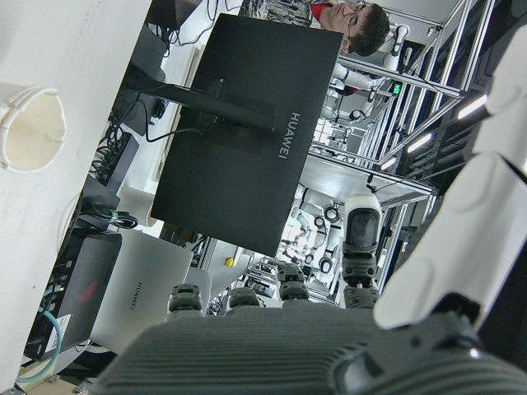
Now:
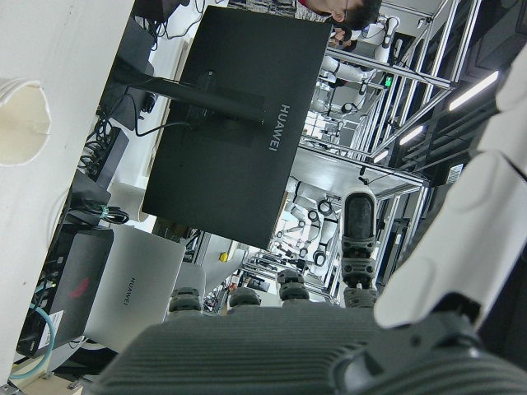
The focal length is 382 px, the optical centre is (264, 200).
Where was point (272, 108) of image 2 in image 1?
[282, 115]
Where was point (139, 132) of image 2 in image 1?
[150, 137]
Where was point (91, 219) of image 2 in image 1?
[100, 223]
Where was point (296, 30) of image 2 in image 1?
[308, 37]
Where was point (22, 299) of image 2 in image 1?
[31, 302]
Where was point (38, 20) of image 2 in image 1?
[54, 28]
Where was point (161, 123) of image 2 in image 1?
[171, 129]
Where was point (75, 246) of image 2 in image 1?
[84, 250]
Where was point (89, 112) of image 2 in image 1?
[102, 119]
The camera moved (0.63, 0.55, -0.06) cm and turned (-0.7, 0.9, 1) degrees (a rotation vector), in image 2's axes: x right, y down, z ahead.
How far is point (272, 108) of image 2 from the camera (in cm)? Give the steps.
Same point in image 1: (282, 115)
Lens distortion: small
With the camera's turn undone = (282, 115) rotated by (0.7, -0.9, -1) degrees = (275, 110)
Parallax in x = 275 - 272 = 3 px, too small to triangulate
Depth by eye ≈ 84.6 cm
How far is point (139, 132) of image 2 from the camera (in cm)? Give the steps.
Same point in image 1: (150, 137)
Lens distortion: small
With the camera's turn undone = (150, 137) rotated by (0.7, -0.9, -1) degrees = (142, 134)
Parallax in x = 142 - 139 = 3 px, too small to triangulate
Depth by eye ≈ 101.6 cm
